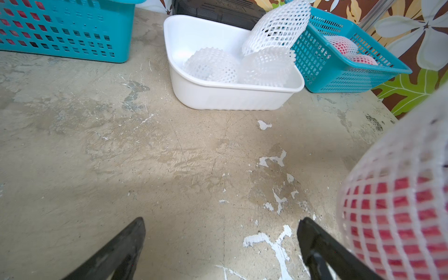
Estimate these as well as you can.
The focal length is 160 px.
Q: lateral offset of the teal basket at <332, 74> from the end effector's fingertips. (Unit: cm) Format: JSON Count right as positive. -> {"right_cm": 24.5}
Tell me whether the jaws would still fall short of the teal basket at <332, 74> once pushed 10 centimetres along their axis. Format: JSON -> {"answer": true}
